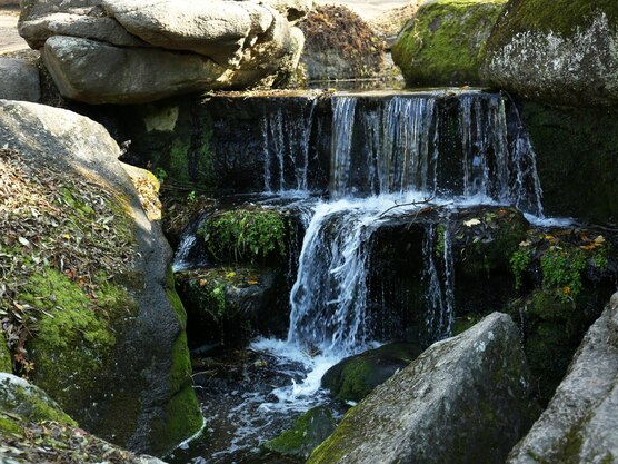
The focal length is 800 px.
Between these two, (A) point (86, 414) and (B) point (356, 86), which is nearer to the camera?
(A) point (86, 414)

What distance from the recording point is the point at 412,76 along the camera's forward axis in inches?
450

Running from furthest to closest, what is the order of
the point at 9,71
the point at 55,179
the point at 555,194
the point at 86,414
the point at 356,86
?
1. the point at 356,86
2. the point at 9,71
3. the point at 555,194
4. the point at 55,179
5. the point at 86,414

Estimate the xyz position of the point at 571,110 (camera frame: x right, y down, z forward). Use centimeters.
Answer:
(261, -120, 788)

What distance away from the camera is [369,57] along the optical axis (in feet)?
48.7

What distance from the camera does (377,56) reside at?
14973 mm

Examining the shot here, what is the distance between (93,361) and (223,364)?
2181 millimetres

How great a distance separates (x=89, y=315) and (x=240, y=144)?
4960 millimetres

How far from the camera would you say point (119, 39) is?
9.04m

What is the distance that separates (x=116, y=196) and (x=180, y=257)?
1.88m

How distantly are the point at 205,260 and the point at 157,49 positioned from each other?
2.57 m

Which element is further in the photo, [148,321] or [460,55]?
[460,55]

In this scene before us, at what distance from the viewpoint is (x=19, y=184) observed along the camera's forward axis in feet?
21.5

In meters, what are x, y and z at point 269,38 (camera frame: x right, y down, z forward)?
(-0.51, -2.50, 10.30)

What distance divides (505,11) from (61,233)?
17.2ft

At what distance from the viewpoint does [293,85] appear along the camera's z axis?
475 inches

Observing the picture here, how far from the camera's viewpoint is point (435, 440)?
377cm

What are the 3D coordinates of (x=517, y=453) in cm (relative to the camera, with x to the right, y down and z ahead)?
(77, 82, 295)

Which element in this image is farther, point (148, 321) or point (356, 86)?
point (356, 86)

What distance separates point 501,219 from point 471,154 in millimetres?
1396

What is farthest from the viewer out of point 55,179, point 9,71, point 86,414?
point 9,71

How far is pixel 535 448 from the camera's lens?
9.61 ft

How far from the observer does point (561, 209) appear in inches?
323
